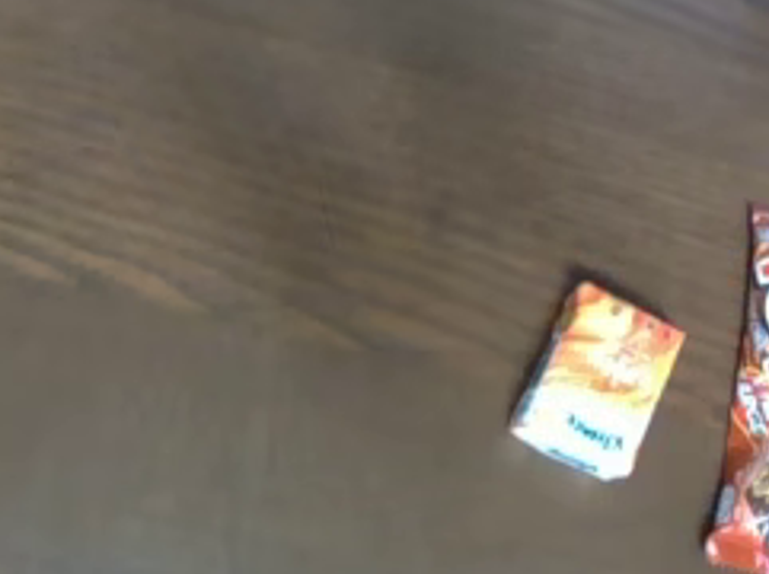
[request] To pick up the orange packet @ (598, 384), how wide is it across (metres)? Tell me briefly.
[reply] Best guess: 0.054 m.
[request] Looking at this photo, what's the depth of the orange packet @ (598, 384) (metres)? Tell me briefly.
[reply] 0.458 m or so.
